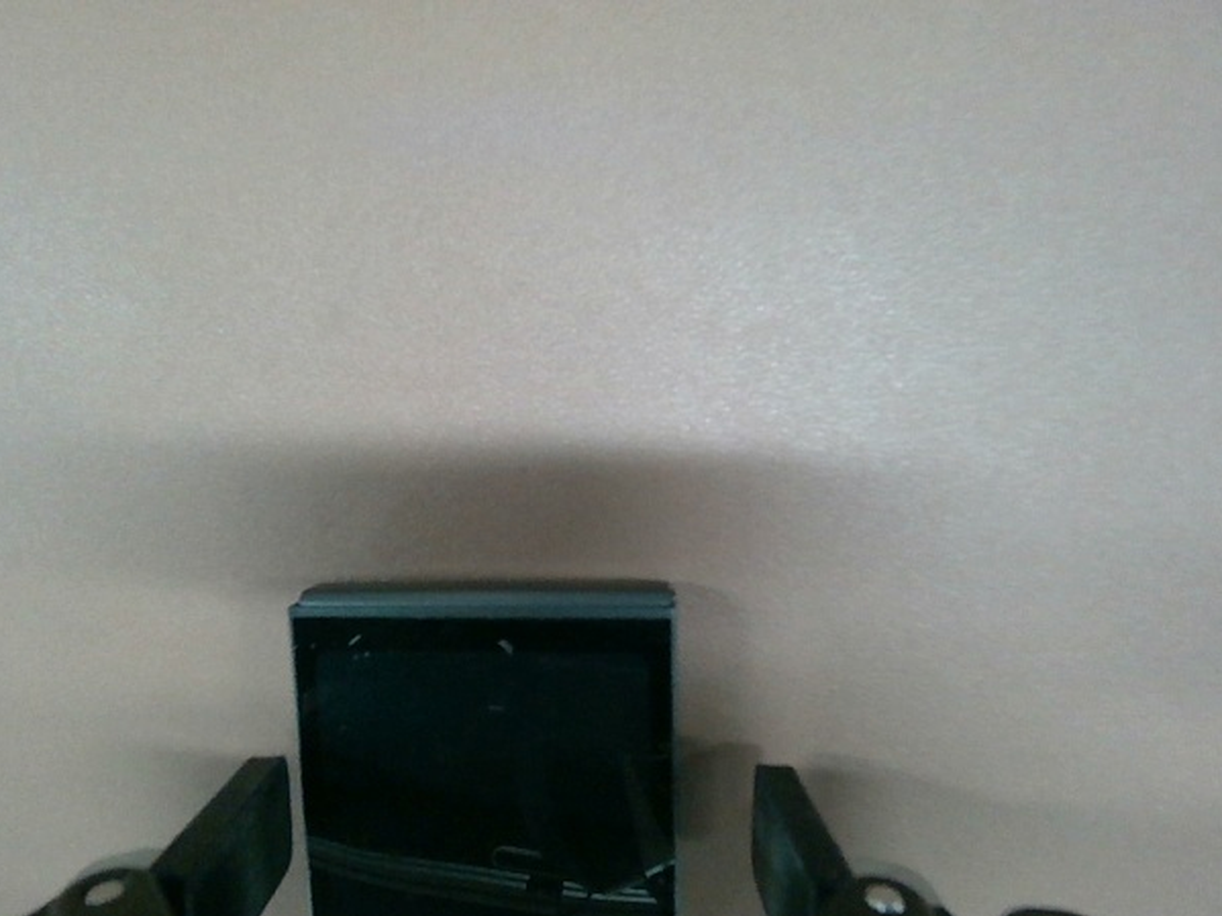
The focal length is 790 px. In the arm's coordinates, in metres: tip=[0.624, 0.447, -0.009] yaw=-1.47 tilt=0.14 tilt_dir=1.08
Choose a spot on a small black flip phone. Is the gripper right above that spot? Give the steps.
Small black flip phone: pixel (484, 776)
Spot straight below the gripper: (528, 780)
Error right in the image ≈ -0.004 m
Error up in the image ≈ 0.009 m
Image right, in the arm's axes = (cos(yaw), sin(yaw)) = (cos(-1.47), sin(-1.47)) = (0.101, -0.995)
Image up, in the arm's axes = (-sin(yaw), cos(yaw)) = (0.995, 0.101)
Move = error right × image right + error up × image up = -0.004 × (0.101, -0.995) + 0.009 × (0.995, 0.101) = (0.009, 0.005) m
New position = tip + move = (0.624, 0.447) + (0.009, 0.005) = (0.633, 0.452) m
Distance to move = √(0.009² + 0.005²) = 0.010 m
Lined up (within 0.02 m)? 0.010 < 0.02, so yes
